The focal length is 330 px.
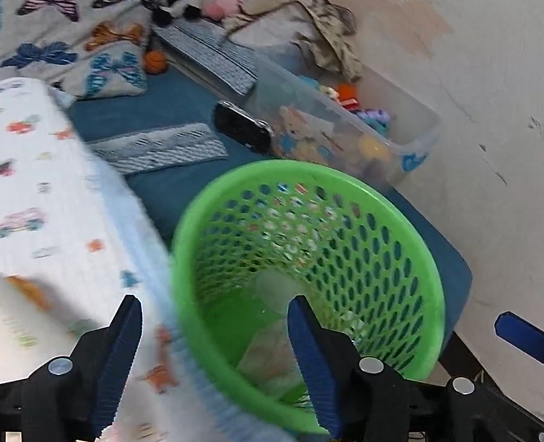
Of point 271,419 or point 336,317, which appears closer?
point 271,419

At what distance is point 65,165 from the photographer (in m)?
0.28

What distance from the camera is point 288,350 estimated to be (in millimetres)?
436

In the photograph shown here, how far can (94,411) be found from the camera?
0.196 feet

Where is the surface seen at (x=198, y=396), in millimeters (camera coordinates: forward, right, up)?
(192, -44, -115)

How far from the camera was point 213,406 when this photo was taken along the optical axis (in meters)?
0.19

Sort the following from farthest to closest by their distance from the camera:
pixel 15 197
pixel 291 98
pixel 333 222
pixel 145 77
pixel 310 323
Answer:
pixel 145 77, pixel 291 98, pixel 333 222, pixel 15 197, pixel 310 323

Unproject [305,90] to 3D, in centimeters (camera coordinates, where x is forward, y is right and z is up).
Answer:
(64.8, 7.5, 26.7)

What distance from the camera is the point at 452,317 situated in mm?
697

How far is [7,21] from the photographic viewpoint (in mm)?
632

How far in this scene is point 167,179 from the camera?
2.347 feet

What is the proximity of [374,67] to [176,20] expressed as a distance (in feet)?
2.31

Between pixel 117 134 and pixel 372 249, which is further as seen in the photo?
pixel 117 134

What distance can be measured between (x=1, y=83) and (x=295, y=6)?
2.488 feet

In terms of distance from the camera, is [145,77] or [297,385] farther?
[145,77]

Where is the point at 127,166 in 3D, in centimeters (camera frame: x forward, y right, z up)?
(70.9, -32.8, 12.6)

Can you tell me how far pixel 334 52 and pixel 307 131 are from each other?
10.49 inches

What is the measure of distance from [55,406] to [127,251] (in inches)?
8.05

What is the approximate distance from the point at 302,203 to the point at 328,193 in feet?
0.11

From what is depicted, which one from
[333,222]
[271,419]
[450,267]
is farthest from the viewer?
[450,267]

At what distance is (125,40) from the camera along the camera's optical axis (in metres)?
0.92

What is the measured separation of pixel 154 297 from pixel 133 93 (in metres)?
0.88

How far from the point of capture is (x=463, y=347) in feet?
2.97
